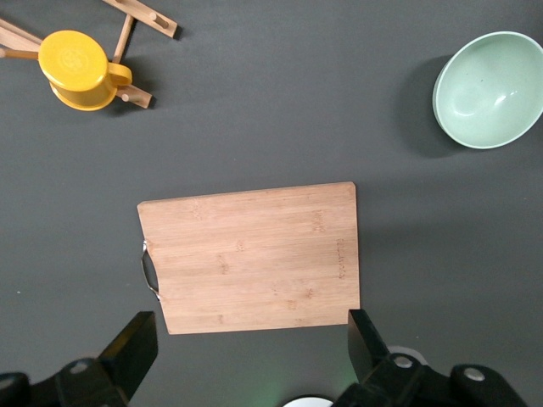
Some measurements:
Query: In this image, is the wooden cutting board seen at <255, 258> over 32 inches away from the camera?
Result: No.
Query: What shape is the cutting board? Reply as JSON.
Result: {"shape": "rectangular"}
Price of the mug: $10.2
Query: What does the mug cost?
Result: The mug costs $10.2.
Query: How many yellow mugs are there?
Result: There is one yellow mug.
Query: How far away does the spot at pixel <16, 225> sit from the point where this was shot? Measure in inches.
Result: Approx. 21.1 inches.
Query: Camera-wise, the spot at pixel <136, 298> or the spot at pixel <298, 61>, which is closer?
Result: The spot at pixel <298, 61>.
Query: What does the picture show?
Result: A wooden cutting board, a pale green bowl and a yellow mug on a wooden rack sit on a grey surface, with black gripper fingers at the bottom edge.
